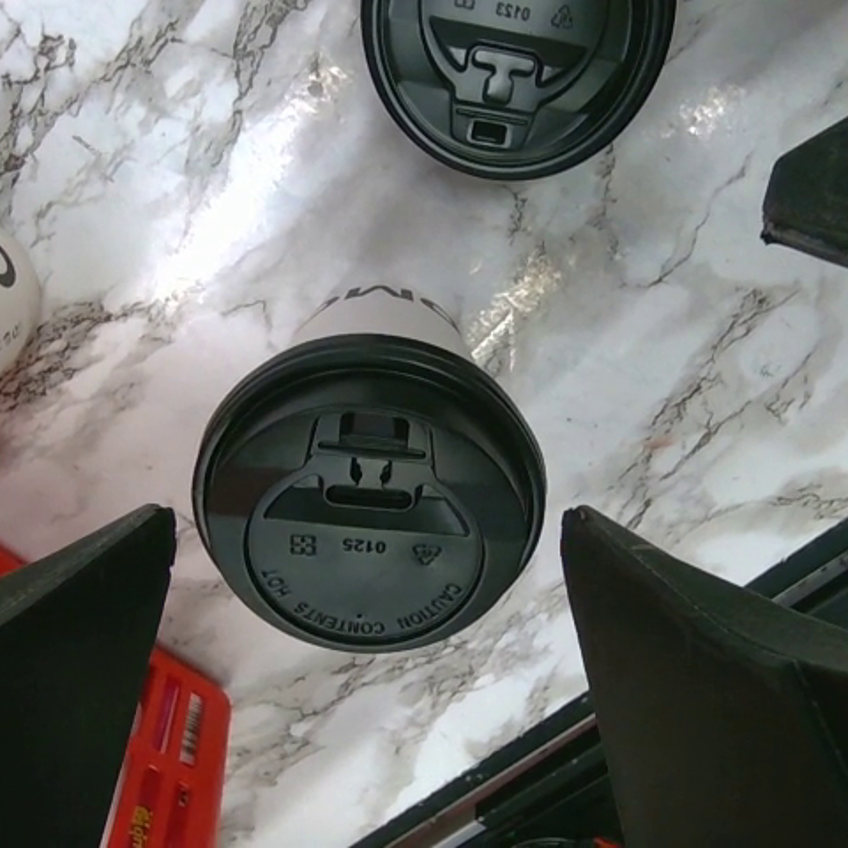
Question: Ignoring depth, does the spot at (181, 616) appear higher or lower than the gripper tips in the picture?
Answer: In the picture, the spot at (181, 616) appears lower than the gripper tips.

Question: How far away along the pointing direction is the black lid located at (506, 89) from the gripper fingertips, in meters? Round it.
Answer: 0.15 meters forward.

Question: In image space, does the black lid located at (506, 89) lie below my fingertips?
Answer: No.

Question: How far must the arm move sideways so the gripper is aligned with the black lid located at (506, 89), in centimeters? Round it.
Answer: 4 centimeters right to line up with the black lid located at (506, 89).

